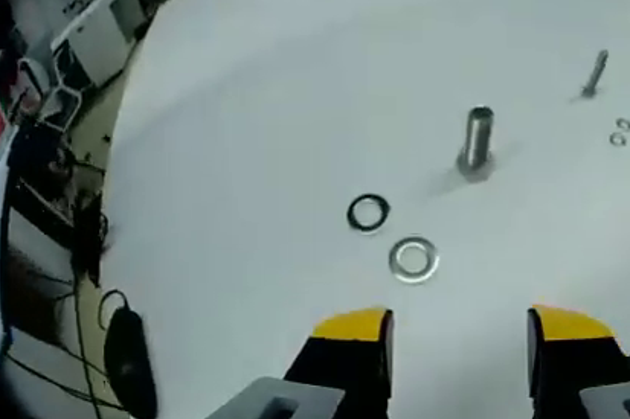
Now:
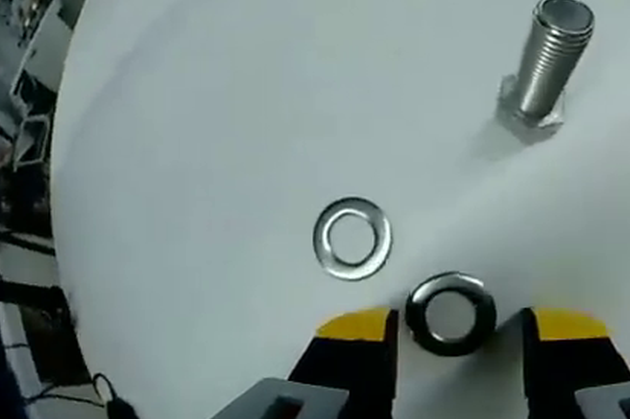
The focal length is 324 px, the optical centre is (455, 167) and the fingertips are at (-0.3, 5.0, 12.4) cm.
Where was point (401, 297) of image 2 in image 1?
[389, 250]
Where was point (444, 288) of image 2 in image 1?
[412, 246]
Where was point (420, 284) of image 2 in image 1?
[400, 244]
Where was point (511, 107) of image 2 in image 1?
[462, 161]
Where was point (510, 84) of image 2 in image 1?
[462, 150]
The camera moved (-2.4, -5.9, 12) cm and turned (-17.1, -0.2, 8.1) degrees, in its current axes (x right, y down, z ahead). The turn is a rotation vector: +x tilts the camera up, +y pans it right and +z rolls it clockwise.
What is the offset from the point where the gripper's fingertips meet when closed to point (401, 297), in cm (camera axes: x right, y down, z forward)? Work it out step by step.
Match in image 1: (389, 250)
Lens distortion: small
Corrected for the turn = (389, 250) rotated by (17.1, 0.2, -8.1) degrees = (398, 160)
Shift in y = 160 − 297 = -137 px
Pixels from centre = 160 − 167 = -7 px
Depth = (focal length × move down − pixels from centre × move ahead) ÷ shift = (324 × (-5.9) − (-7) × 12) ÷ (-137) = (-1911.6 − (-84)) ÷ (-137) = -1827.6 ÷ (-137) = 13.3 cm
Right of the camera ≈ -2.4 cm
Down from the camera ≈ 5.8 cm
Offset = (right, down, depth) − fingertips = (-2.4, 5.8, 13.3) − (-0.3, 5.0, 12.4) = (-2.1, 0.8, 0.9) cm
Would the fingertips close on that exact spot? maybe
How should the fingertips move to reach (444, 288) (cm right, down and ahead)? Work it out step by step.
Match in image 1: (412, 246)
Lens distortion: small
Corrected for the turn = (412, 246) rotated by (17.1, 0.2, -8.1) degrees = (419, 153)
Shift in y = 153 − 288 = -135 px
Pixels from centre = 153 − 167 = -14 px
Depth = (focal length × move down − pixels from centre × move ahead) ÷ shift = (324 × (-5.9) − (-14) × 12) ÷ (-135) = (-1911.6 − (-168)) ÷ (-135) = -1743.6 ÷ (-135) = 12.9 cm
Right of the camera ≈ -0.5 cm
Down from the camera ≈ 5.1 cm
Offset = (right, down, depth) − fingertips = (-0.5, 5.1, 12.9) − (-0.3, 5.0, 12.4) = (-0.2, 0.1, 0.5) cm
Would the fingertips close on that exact spot? yes
